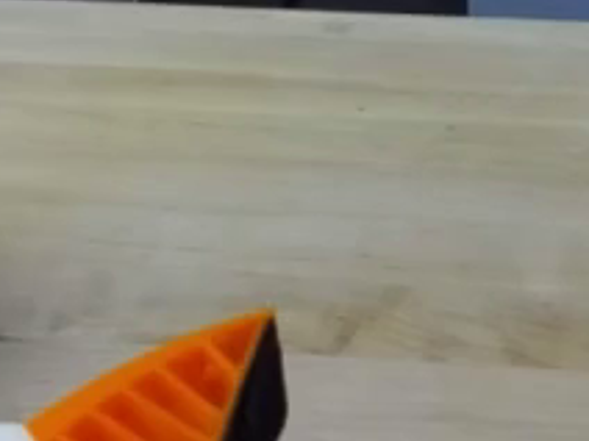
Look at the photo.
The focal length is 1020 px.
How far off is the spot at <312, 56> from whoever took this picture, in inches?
approximately 23.9 in
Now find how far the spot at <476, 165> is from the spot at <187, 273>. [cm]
approximately 15.0 cm
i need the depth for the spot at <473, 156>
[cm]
approximately 50.9 cm
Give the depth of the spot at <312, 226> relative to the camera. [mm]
approximately 477 mm
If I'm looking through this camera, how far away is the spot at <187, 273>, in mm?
approximately 460 mm
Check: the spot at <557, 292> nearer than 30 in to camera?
yes
